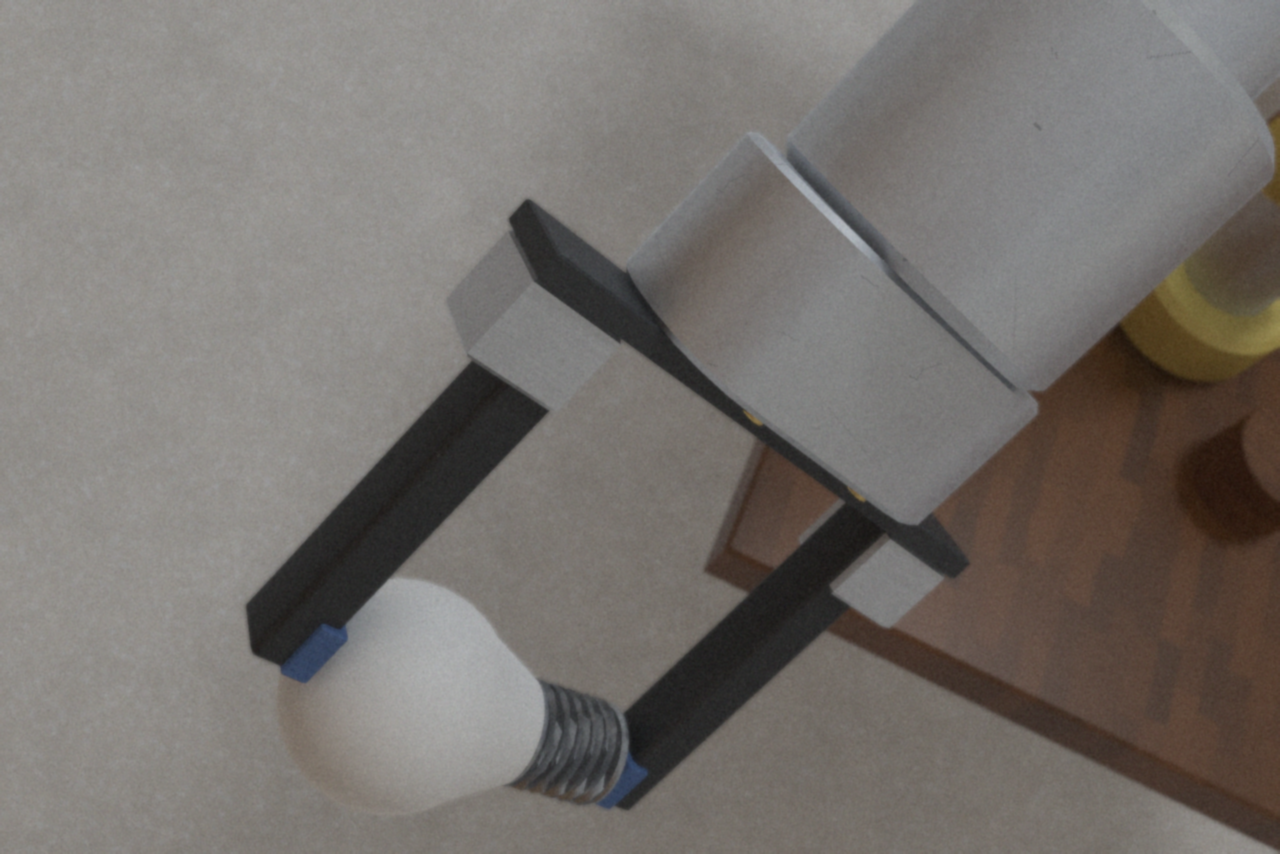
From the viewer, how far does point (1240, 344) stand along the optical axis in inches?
22.60

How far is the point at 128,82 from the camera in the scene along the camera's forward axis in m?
1.332

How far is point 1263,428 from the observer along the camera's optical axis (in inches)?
22.03

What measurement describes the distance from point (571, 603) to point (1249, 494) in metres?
0.762

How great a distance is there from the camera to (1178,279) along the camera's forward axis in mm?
578

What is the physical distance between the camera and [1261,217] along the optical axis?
538 millimetres

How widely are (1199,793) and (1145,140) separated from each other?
0.390 m

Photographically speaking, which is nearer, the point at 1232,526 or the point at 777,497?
the point at 777,497

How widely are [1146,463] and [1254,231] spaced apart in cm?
10.5

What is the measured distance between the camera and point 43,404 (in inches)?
46.62

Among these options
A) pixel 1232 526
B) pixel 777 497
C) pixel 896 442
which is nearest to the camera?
pixel 896 442

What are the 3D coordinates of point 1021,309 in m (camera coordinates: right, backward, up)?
(0.067, -0.235, 0.020)

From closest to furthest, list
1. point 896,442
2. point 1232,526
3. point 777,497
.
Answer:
point 896,442
point 777,497
point 1232,526

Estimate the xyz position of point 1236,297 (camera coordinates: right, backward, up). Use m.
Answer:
(0.251, -0.568, 0.054)

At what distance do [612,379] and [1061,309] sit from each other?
43.59 inches

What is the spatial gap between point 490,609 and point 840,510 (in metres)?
0.935

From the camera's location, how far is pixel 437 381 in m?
1.290

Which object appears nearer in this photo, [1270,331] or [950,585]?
[950,585]

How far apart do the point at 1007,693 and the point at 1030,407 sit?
0.285 metres

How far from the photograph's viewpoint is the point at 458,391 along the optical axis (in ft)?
0.833

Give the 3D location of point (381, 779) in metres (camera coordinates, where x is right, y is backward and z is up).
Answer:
(-0.052, -0.270, -0.070)

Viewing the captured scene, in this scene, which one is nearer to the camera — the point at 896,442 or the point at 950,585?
the point at 896,442

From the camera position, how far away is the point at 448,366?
4.263 ft
